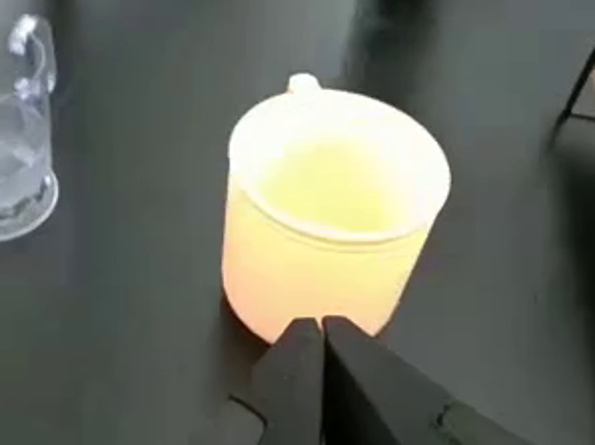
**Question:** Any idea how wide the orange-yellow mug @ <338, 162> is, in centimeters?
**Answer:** Around 7.9 centimeters across.

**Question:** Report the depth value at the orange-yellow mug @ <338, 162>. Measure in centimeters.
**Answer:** I'd say 28.4 centimeters.

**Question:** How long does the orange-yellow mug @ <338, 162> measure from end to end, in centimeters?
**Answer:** Approximately 11.2 centimeters.

